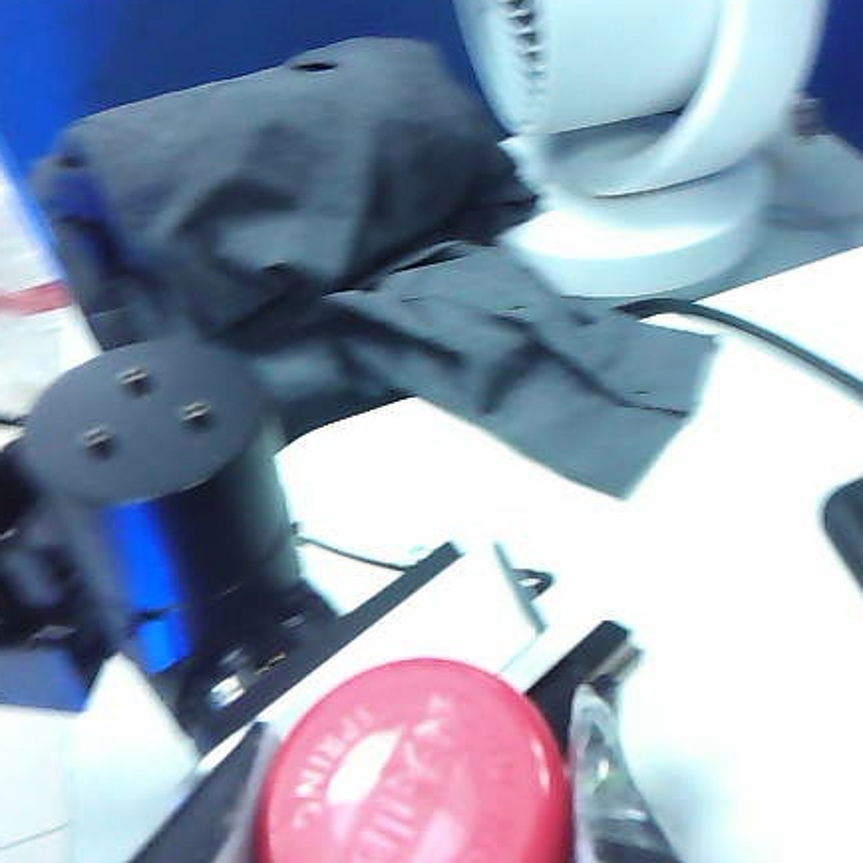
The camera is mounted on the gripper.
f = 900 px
(1) Would the gripper have to move left to line up with the dark cloth near (301,187)?
Solution: Yes
(2) i want the dark cloth near (301,187) where the red cap near (414,754) is. how far left/right, up/down and forward/back in camera terms? Use centimeters. Use signs: + is left and up and forward.
Solution: -9.4, -13.5, -36.1
